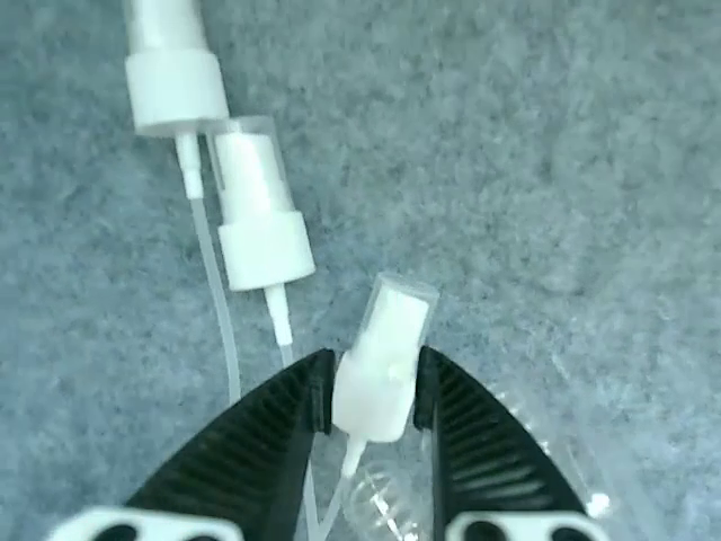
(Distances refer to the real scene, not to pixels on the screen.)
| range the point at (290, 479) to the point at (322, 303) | 6 centimetres. |
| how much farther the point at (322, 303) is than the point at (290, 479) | 6 centimetres. |
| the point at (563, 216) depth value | 14 centimetres. |
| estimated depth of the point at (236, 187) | 13 centimetres. |
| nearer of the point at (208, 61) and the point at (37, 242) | The point at (208, 61). |
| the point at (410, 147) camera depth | 14 centimetres. |
